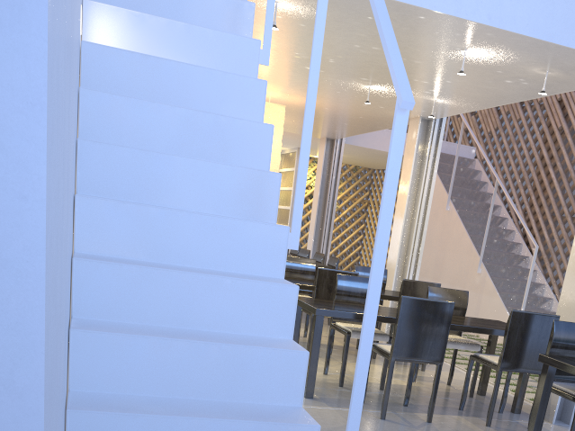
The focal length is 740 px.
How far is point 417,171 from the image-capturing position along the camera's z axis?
15.1 ft

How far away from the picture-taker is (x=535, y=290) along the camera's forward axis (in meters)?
5.54

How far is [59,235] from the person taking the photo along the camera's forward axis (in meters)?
0.72

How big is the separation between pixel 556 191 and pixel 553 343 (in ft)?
11.9

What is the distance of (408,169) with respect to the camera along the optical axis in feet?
15.0

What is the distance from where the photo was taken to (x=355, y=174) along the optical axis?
337 inches

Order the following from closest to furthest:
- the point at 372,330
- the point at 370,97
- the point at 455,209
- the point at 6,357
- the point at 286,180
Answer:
the point at 6,357, the point at 372,330, the point at 370,97, the point at 455,209, the point at 286,180

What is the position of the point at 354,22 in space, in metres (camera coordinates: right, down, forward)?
(0.23, -0.59, 2.85)

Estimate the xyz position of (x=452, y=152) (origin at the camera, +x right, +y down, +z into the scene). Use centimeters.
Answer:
(139, -50, 677)

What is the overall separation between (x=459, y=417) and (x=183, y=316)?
5.47 feet

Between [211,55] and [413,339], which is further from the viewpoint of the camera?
[413,339]

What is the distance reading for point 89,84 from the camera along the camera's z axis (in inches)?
65.6

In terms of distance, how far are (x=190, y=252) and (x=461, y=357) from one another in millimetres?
3105

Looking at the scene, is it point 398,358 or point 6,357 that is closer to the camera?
point 6,357

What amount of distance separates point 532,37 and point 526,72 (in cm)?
48

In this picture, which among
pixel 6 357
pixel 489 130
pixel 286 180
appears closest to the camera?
pixel 6 357

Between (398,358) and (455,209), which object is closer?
(398,358)

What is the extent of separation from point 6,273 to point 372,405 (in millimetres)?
2297

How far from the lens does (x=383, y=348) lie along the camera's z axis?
2.55 m

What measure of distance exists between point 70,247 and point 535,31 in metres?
1.91

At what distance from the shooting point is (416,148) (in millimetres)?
4534

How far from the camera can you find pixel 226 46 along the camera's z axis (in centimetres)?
184

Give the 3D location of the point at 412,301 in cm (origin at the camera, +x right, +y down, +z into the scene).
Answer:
(40, 26, 244)
